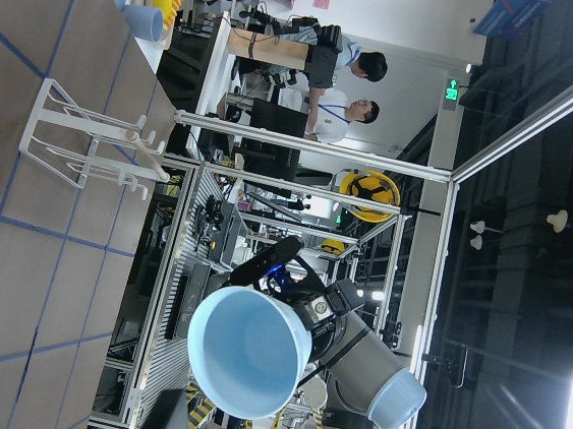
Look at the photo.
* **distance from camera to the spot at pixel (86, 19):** 87.1 cm
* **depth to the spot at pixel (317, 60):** 230.0 cm
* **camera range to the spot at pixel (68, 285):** 104.7 cm
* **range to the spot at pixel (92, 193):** 106.1 cm
